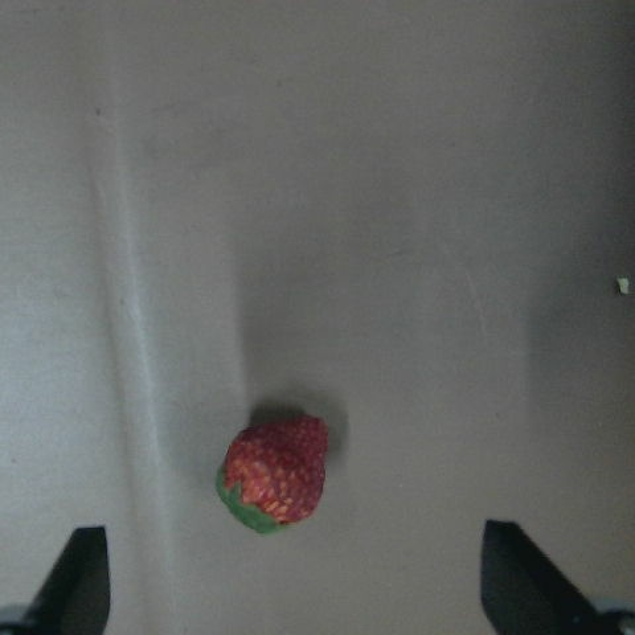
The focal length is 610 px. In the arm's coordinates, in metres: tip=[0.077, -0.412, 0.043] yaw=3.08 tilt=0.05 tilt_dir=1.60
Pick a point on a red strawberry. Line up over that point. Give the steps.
Red strawberry: pixel (271, 476)
Where the gripper would land: (288, 517)
Error right in the image ~ -0.005 m
Error up in the image ~ 0.012 m
Image right, in the arm's axes = (cos(yaw), sin(yaw)) = (cos(3.08), sin(3.08)) = (-0.998, 0.062)
Image up, in the arm's axes = (-sin(yaw), cos(yaw)) = (-0.062, -0.998)
Move = error right * image right + error up * image up = -0.005 * (-0.998, 0.062) + 0.012 * (-0.062, -0.998) = (0.004, -0.012) m
Goal = tip + move = (0.077, -0.412) + (0.004, -0.012) = (0.081, -0.424) m
Length of the move = sqrt(0.004**2 + (-0.012)**2) = 0.013 m
Lined up to begin with (within 0.02 m)? 0.013 < 0.02, so yes
